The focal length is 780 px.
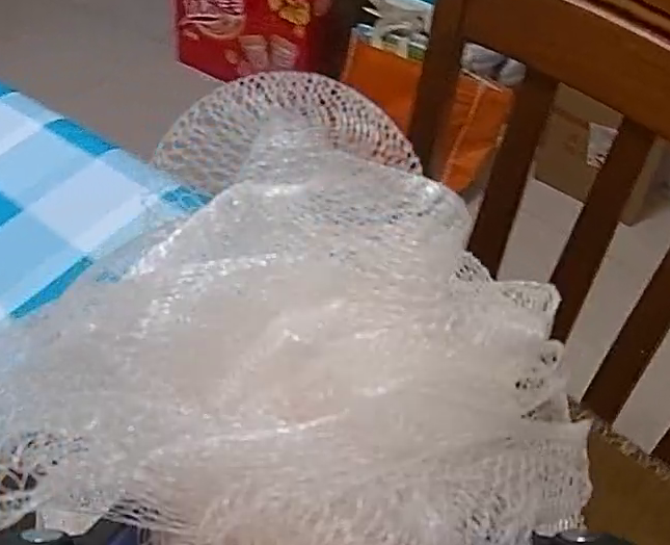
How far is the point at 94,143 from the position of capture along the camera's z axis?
46.8cm

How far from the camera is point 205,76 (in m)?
1.89

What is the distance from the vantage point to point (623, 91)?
1.799 feet

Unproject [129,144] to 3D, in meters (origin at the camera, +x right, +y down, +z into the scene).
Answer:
(-0.461, -0.292, 1.689)

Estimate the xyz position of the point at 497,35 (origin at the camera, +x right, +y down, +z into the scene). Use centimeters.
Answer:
(13.0, -19.0, 59.4)

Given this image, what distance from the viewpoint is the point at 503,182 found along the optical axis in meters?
0.67

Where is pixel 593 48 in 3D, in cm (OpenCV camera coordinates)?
(19.6, -17.1, 54.9)

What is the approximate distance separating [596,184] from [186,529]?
0.56 m

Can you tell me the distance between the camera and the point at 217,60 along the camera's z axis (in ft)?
5.99

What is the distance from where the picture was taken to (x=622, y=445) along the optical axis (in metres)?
0.25

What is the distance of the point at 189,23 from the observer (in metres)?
1.81

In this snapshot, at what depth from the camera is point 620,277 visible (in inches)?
58.43

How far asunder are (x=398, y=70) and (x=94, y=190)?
1154mm

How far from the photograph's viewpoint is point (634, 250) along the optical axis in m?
1.54
